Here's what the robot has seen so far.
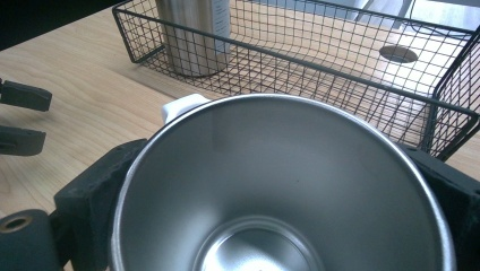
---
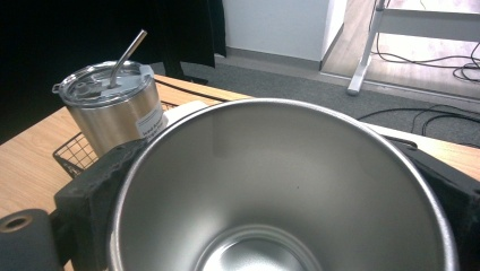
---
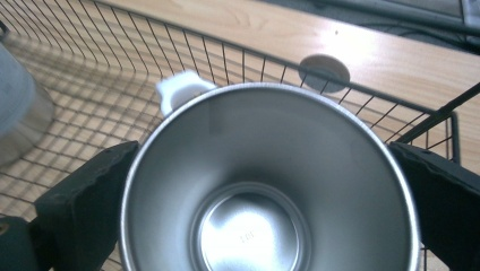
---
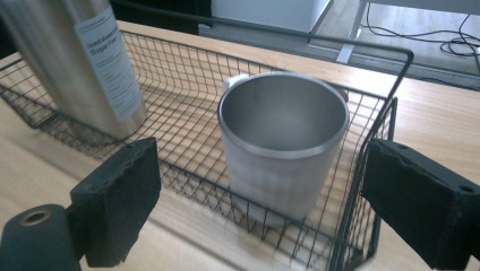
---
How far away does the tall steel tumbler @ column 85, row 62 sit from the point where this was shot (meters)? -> 0.214
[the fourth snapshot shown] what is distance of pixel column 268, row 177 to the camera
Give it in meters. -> 0.156
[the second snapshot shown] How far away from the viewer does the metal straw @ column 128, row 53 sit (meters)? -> 0.232
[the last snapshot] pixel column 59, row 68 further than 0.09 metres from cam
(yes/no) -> Yes
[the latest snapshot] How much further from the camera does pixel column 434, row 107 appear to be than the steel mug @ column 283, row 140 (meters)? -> 0.081
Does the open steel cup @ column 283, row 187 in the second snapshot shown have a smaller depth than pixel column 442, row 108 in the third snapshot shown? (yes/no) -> Yes
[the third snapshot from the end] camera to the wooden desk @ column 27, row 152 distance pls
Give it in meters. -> 0.423
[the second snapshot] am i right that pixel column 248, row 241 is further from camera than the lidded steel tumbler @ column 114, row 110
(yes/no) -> No
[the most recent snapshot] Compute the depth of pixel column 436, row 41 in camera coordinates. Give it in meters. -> 1.677
